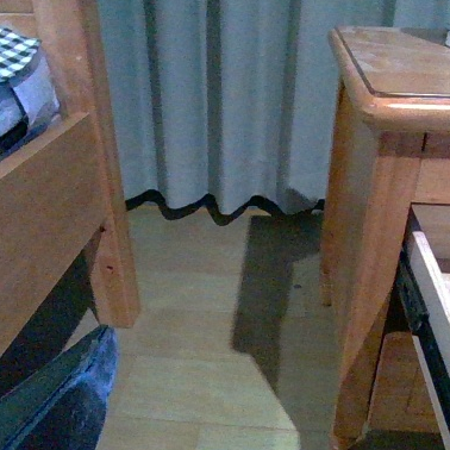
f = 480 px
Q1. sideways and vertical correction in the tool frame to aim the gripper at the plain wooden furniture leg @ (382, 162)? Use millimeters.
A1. right: 88; down: 62

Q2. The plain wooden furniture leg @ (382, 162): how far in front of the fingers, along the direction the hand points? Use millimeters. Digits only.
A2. 282

